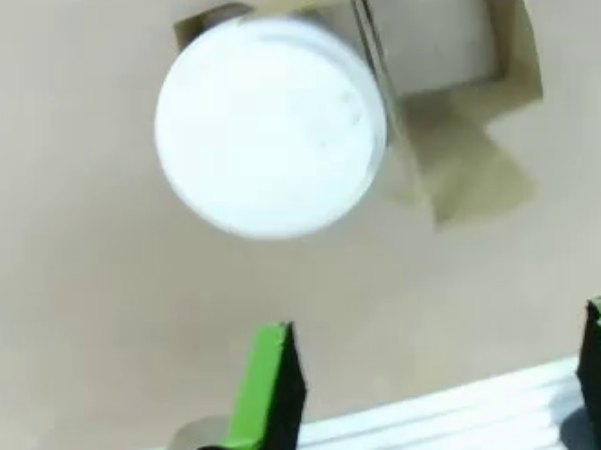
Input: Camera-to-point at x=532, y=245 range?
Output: approx. 45.3 cm
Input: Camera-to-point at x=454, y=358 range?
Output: approx. 48.7 cm
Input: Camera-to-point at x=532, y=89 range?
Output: approx. 37.2 cm
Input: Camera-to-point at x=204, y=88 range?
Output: approx. 24.3 cm
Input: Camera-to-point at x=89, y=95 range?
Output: approx. 41.7 cm
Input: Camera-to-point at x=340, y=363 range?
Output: approx. 48.8 cm
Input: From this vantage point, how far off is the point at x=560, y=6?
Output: approx. 39.1 cm
